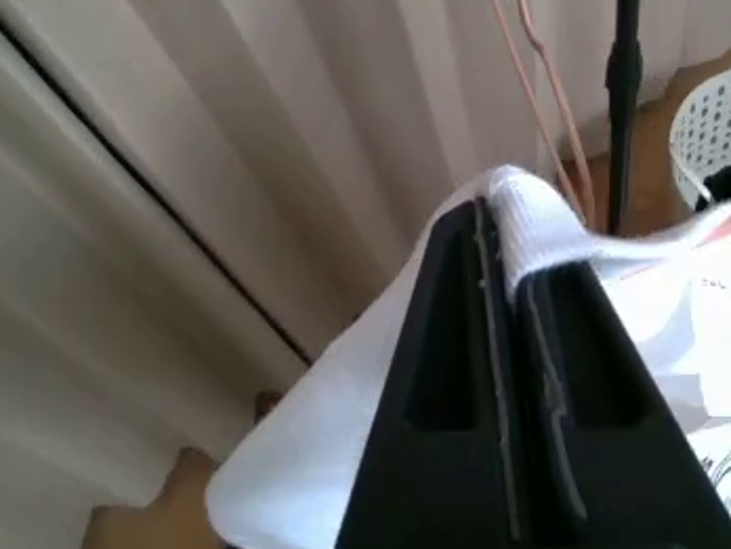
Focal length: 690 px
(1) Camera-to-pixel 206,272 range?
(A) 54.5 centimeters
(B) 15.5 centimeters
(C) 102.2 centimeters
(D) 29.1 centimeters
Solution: C
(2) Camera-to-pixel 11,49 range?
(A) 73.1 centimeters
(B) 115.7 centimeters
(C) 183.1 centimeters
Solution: A
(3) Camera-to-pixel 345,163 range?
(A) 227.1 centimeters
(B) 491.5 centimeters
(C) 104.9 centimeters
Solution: C
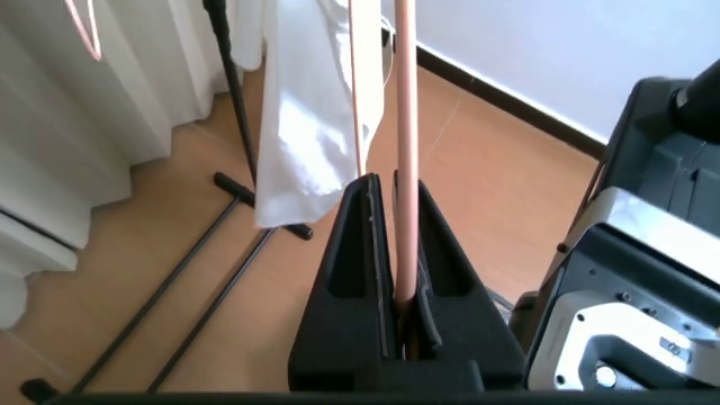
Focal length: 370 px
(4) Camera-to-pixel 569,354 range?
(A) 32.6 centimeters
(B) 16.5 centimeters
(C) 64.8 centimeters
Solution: A
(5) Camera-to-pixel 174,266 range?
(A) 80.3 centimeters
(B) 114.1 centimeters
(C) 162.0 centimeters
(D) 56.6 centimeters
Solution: B
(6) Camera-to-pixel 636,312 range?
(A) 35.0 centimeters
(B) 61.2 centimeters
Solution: A
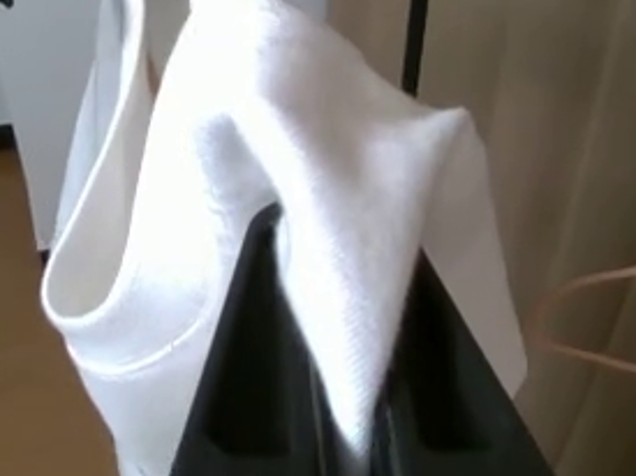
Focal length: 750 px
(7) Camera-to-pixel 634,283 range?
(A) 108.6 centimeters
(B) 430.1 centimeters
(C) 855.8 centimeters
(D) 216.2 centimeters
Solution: A
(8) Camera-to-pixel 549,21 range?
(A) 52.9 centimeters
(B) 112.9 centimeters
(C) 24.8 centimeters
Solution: B
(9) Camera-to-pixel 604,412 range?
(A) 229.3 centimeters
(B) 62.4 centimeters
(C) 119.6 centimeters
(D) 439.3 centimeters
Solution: C
